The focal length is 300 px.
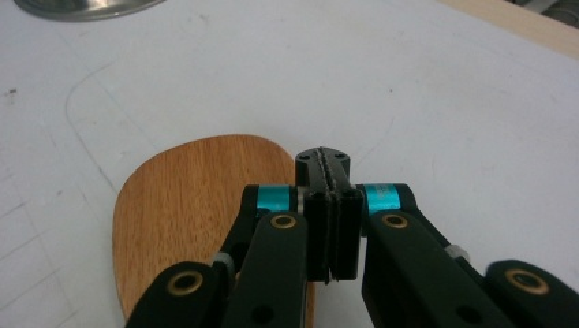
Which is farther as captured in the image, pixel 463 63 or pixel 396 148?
pixel 463 63

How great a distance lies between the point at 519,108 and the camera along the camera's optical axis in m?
0.133

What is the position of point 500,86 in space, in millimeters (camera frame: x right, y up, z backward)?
(102, 37, -141)

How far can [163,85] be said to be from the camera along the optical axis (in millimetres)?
153

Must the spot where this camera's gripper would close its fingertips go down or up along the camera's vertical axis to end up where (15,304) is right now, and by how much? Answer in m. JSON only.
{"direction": "down", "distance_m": 0.038}

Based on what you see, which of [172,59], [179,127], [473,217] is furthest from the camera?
[172,59]

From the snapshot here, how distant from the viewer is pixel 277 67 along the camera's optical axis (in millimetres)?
155

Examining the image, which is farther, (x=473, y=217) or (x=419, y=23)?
(x=419, y=23)

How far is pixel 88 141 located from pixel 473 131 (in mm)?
171

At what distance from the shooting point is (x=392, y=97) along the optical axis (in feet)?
0.457

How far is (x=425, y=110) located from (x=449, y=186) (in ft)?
0.130

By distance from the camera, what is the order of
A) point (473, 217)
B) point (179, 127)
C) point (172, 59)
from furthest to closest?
point (172, 59), point (179, 127), point (473, 217)

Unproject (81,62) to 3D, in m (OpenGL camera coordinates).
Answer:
(-0.118, 0.058, -0.167)

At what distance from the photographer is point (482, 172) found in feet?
0.378

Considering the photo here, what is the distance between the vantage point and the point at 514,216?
0.344 feet

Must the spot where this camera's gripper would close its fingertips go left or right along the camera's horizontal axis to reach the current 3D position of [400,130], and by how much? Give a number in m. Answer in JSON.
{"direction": "right", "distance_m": 0.040}

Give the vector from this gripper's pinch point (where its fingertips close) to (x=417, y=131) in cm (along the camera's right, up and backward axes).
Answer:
(4.6, 2.2, -1.5)

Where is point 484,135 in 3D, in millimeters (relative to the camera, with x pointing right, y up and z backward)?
(83, 12, -125)

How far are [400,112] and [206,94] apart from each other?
9.3cm

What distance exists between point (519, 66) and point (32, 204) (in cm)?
23.1

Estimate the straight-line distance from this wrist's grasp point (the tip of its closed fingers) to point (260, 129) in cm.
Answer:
3.8

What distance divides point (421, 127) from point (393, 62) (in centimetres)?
4.4

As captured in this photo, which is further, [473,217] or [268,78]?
[268,78]

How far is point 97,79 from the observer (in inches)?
6.20

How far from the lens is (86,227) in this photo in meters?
0.111

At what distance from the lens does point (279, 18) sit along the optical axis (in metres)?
0.180

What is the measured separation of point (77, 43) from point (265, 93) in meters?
0.127
